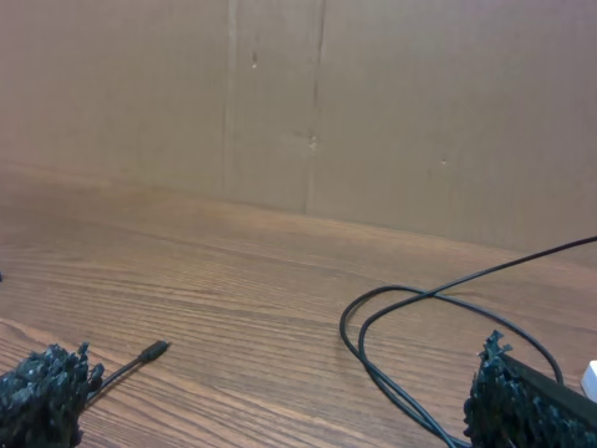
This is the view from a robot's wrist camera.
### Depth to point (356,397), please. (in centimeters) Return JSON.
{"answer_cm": 32.8}

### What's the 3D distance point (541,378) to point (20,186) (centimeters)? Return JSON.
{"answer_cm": 84.1}

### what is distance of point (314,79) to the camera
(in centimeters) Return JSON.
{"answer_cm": 59.4}

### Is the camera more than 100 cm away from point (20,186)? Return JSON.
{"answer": false}

